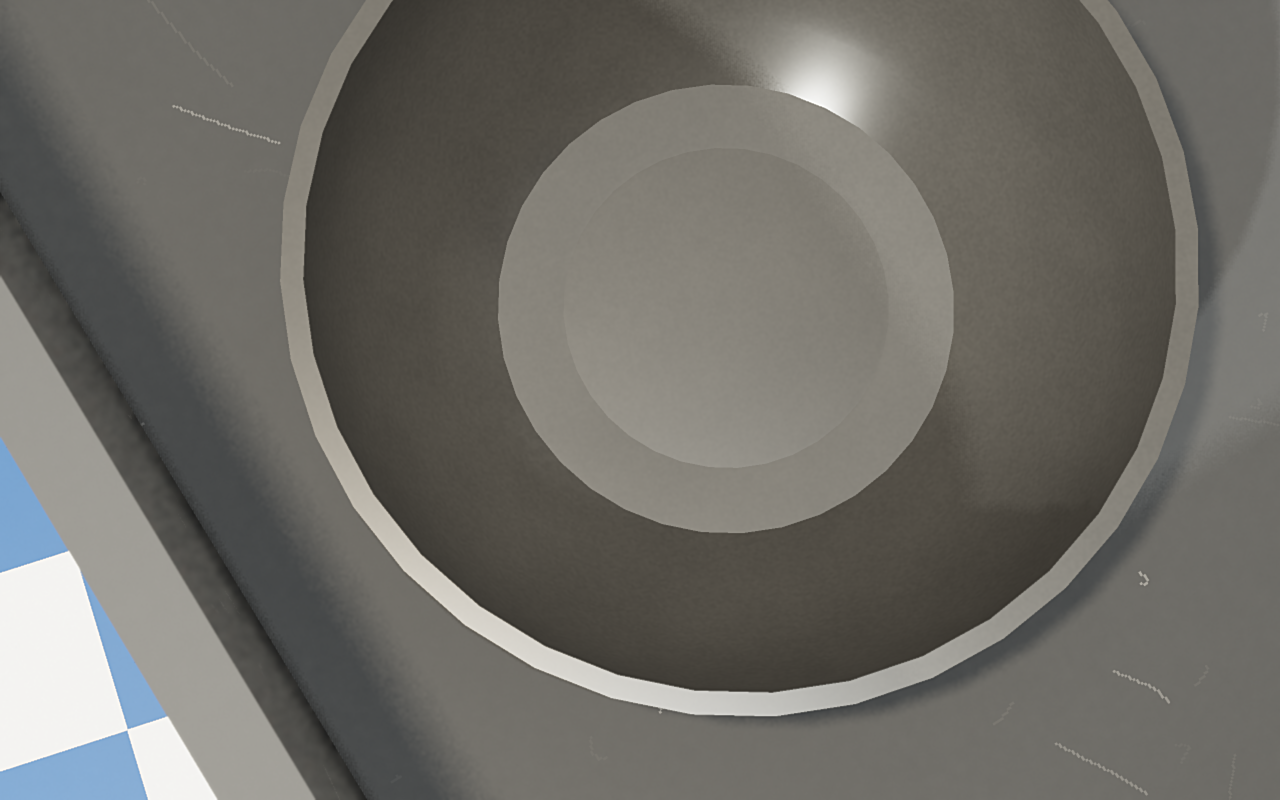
The point at 795,196 sits 43.5 centimeters from the camera.
The distance from the point at 847,669 to the bowl located at 740,324 is 5.9 centimeters.
Of the point at 78,483 and the point at 847,669, nearest the camera position is the point at 78,483.
From where the picture was taken, the point at 1064,514 is about 40.4 centimeters away.
Measured from the camera, the bowl located at 740,324 is 43.2 centimeters away.
